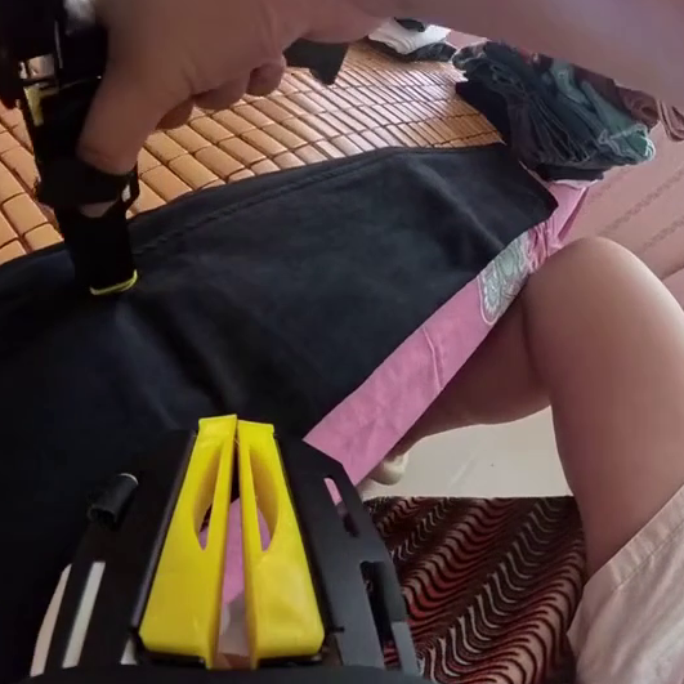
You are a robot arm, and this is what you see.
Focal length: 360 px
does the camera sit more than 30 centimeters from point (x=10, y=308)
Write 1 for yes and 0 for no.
0
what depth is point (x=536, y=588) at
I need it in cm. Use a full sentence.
Point (x=536, y=588) is at a depth of 28.0 centimeters.
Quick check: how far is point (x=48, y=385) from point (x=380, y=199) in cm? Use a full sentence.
Point (x=380, y=199) lies at a distance from point (x=48, y=385) of about 29.1 centimeters.
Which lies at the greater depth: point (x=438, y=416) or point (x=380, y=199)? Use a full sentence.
Measured from the camera, the farther of point (x=438, y=416) and point (x=380, y=199) is point (x=438, y=416).
